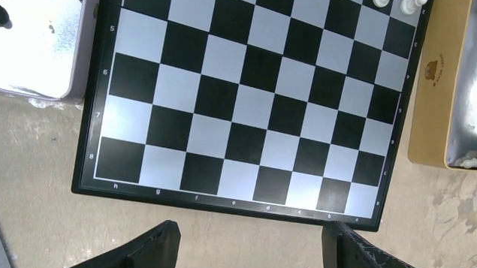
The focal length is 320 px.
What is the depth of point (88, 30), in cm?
21.4
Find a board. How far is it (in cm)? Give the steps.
Position in the image: (249, 83)
Edges: (90, 71), (405, 112)
Size in pixels = sqrt((405 - 90)^2 + (112 - 71)^2) = 318 px
True size: about 28.0 cm
Depth = focal length * true size / size in pixels = 320 * 28.0 / 318 = 28.2 cm
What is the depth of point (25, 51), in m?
0.229
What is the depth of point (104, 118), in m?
0.239
